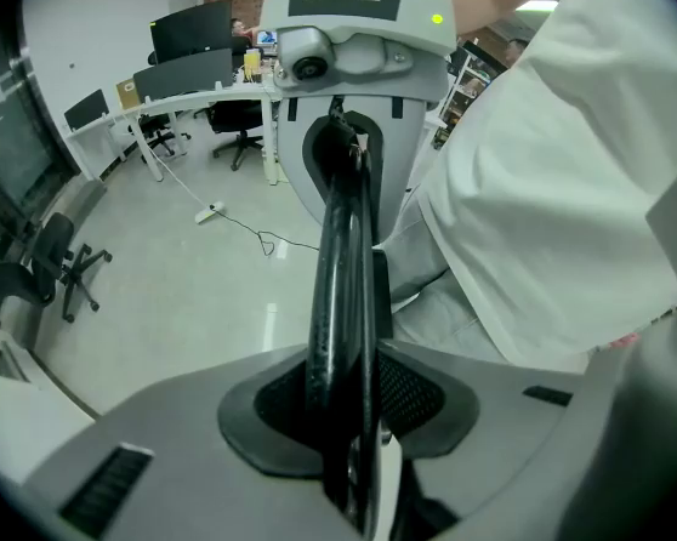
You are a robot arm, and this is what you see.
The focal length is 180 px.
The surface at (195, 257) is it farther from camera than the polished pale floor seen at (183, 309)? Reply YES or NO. YES
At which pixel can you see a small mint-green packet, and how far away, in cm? not in the image
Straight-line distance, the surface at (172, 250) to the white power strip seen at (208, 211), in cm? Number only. 38.4
